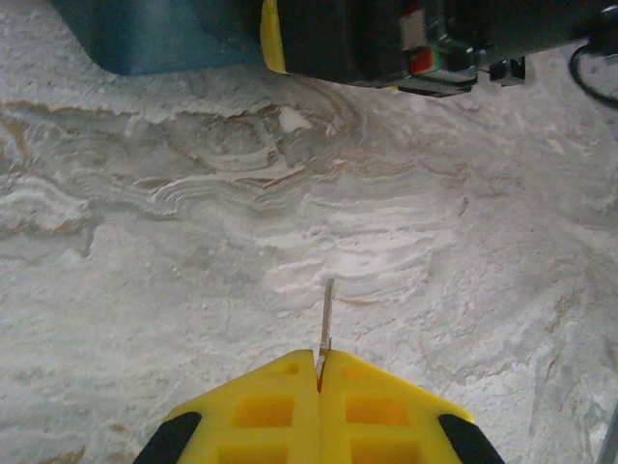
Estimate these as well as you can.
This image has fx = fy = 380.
* **proximity winner the table at x=145, y=271 vs the point at x=431, y=332:** the table at x=145, y=271
* **distance from the table at x=145, y=271 to the point at x=176, y=65:** 103 mm
* **camera proximity the point at x=437, y=104 vs the point at x=16, y=303:** the point at x=16, y=303
